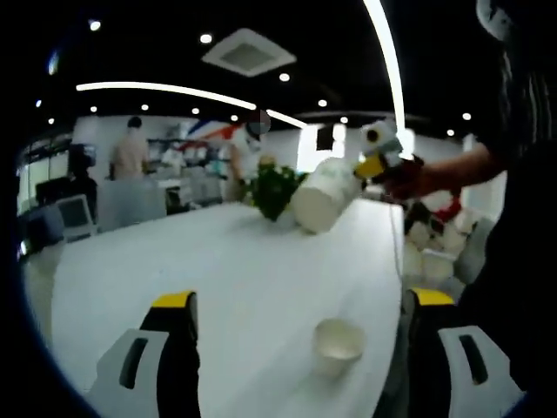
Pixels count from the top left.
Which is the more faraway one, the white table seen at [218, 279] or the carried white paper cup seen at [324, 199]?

That would be the white table.

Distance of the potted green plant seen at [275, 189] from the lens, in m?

Its depth is about 0.758 metres.

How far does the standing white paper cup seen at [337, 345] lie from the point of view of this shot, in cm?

The standing white paper cup seen at [337, 345] sits about 19.3 centimetres away.

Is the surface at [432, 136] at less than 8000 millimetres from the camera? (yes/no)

yes

